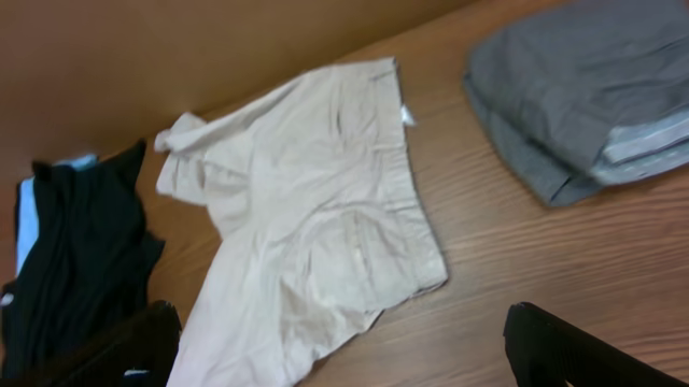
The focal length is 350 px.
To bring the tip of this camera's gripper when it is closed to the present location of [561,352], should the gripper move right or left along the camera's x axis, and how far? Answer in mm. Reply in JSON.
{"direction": "right", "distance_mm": 45}

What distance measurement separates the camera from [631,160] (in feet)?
1.364

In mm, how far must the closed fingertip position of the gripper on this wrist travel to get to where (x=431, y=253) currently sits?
418

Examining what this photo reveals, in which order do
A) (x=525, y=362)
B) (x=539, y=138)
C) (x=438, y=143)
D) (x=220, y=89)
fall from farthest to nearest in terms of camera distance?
(x=220, y=89) → (x=438, y=143) → (x=539, y=138) → (x=525, y=362)

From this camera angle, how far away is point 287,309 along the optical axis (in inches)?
21.08

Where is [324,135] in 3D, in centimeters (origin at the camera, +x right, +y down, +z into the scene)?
(-2.8, -9.2, 57.6)

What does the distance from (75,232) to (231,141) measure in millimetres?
395

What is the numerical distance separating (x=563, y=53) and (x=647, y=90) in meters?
0.106

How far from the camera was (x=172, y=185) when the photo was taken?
0.685 m

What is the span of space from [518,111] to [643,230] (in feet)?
0.699

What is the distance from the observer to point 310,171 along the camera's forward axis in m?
0.565

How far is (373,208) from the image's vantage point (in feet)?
1.708

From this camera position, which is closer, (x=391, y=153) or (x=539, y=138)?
(x=539, y=138)

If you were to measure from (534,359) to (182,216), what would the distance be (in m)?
0.675

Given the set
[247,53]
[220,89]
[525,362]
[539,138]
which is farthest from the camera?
[220,89]

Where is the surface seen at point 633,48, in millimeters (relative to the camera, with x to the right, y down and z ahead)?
(372, -183, 441)

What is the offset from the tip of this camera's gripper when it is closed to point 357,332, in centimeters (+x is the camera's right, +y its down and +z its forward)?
(2.4, 16.8, 40.7)

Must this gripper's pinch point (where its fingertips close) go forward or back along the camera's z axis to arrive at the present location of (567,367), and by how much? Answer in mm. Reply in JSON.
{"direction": "back", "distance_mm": 26}

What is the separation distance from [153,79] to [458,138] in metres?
0.524

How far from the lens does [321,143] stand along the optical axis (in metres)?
0.574

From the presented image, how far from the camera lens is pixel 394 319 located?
0.493 m

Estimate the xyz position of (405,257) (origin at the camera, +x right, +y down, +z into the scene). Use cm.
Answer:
(9.1, 9.3, 49.9)

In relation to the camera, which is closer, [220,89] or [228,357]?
[228,357]

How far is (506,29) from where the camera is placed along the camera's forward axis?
483mm

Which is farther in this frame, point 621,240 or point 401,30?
point 401,30

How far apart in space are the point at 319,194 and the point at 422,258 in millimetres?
184

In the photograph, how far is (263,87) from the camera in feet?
2.268
